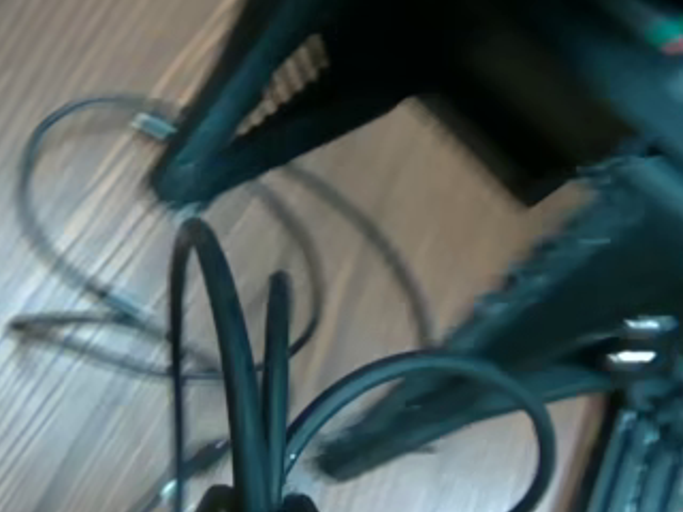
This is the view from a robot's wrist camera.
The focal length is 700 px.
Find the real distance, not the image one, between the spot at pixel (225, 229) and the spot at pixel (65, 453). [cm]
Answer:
Looks like 16.3 centimeters.
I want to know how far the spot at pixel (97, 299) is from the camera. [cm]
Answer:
Looks like 39.4 centimeters.
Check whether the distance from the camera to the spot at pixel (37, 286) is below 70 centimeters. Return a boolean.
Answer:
True
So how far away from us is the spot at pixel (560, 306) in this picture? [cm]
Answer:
12.7 centimeters, roughly.
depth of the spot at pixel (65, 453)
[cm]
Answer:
Roughly 36.6 centimeters from the viewpoint.
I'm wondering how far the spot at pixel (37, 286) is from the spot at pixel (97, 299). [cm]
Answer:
Somewhere around 3.5 centimeters.
